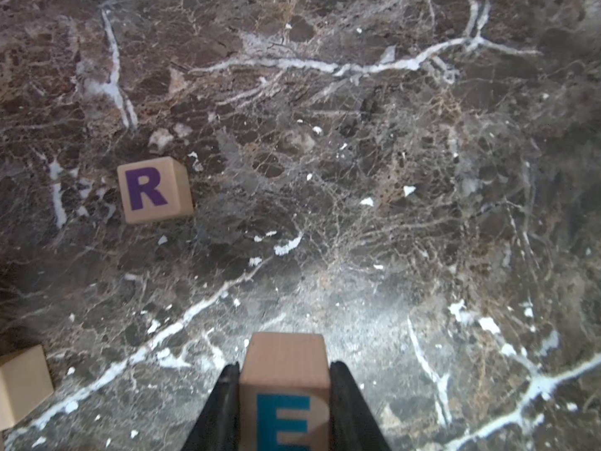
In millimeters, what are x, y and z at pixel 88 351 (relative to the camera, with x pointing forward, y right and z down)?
(166, -133, 74)

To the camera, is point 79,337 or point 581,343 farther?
point 581,343

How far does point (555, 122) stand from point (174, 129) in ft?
0.828

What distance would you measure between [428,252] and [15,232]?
0.860 feet

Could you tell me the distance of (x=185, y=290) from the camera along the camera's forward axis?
173mm

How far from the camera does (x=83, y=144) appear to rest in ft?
0.534

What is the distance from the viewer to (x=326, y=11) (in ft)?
0.591

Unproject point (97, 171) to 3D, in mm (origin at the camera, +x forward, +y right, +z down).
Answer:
(164, -128, -31)

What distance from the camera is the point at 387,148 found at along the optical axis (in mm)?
187

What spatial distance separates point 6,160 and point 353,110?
21.9cm

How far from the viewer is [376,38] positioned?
0.185 meters

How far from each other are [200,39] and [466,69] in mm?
175

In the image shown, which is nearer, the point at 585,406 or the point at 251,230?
the point at 251,230

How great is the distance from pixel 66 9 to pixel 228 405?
0.229 metres

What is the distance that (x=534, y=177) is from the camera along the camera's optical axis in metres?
0.201

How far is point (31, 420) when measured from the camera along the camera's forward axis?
16.3 cm

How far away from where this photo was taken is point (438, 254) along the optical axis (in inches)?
7.61

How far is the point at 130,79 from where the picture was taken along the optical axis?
16.5 cm

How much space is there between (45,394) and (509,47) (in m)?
0.359

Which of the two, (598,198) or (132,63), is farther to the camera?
(598,198)

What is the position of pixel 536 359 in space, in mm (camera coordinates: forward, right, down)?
(204, 156, 83)
